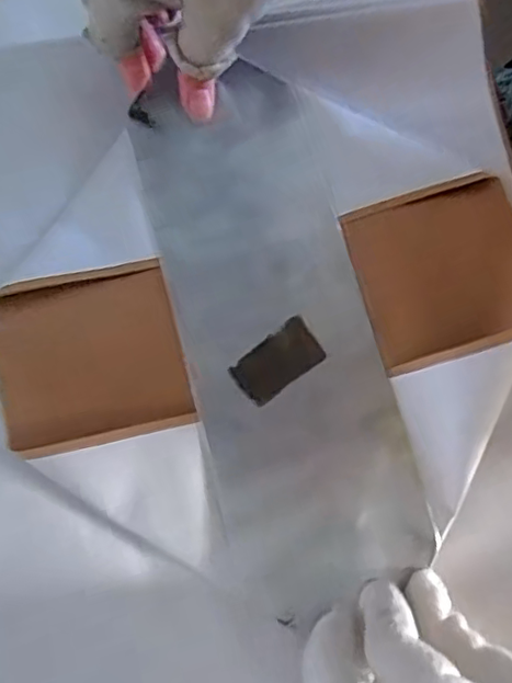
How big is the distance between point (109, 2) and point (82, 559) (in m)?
0.268

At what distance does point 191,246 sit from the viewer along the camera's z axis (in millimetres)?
333

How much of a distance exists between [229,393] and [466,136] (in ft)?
0.626

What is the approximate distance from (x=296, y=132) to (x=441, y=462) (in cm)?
19.6

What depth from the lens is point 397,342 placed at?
0.325m

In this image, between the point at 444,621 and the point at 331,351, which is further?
the point at 331,351

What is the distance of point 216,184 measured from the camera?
0.345 m

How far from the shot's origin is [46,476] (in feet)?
0.982

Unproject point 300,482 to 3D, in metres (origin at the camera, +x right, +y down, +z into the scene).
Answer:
(0.022, 0.068, 0.311)

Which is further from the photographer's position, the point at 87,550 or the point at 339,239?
the point at 339,239

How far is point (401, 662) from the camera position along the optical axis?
9.58 inches

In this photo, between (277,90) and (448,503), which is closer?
(448,503)

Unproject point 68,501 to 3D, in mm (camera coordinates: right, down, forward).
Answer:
(-87, 74, 300)

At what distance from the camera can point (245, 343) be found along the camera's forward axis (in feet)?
1.065

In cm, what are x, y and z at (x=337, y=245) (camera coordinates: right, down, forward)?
(4.3, -5.2, 34.1)

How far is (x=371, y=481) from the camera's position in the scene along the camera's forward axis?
0.313 m

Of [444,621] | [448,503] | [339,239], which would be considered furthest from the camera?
[339,239]

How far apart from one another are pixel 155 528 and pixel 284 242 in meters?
0.158

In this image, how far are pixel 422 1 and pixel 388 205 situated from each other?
0.129 meters

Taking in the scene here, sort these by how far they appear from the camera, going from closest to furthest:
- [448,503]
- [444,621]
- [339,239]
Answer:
1. [444,621]
2. [448,503]
3. [339,239]

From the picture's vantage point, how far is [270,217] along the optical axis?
0.343 m

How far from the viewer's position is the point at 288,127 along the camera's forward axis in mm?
361

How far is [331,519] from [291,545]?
0.075 feet
